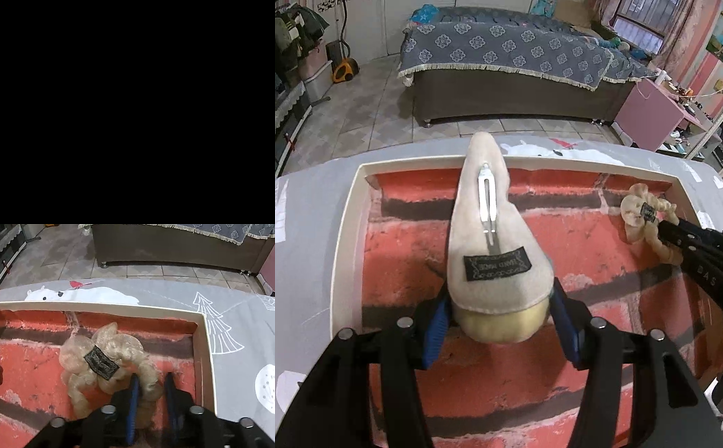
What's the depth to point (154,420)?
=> about 117 millimetres
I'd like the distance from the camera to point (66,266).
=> about 1410 millimetres
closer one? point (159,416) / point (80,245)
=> point (159,416)
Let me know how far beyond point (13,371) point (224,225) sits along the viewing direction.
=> about 820 millimetres
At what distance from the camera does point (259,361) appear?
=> about 138 millimetres
